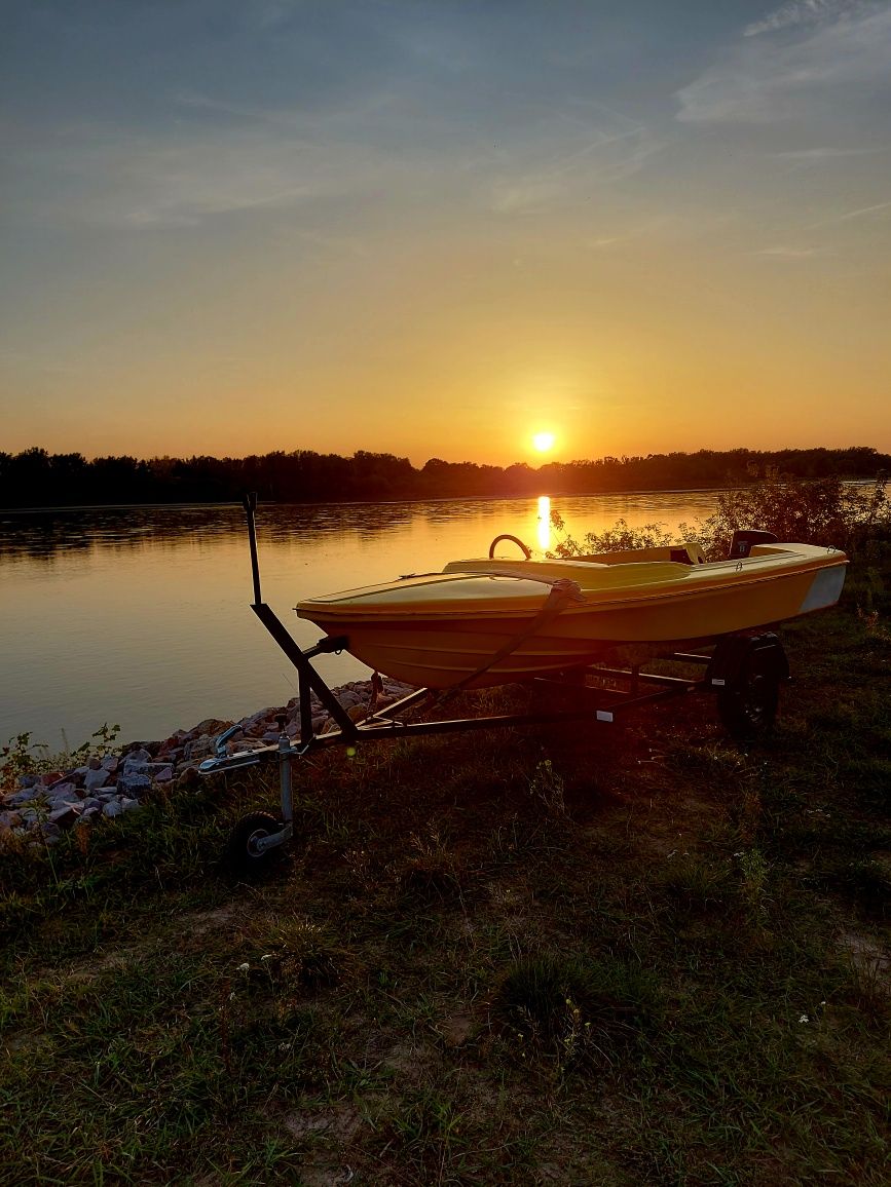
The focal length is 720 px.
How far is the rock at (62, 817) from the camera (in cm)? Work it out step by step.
Endpoints: (49, 816), (81, 816)
True size ~ 22.3 cm
Size in the image = 81 - 49 = 32 px
Depth = focal length * true size / size in the image = 720 * 22.3 / 32 = 501.8 cm
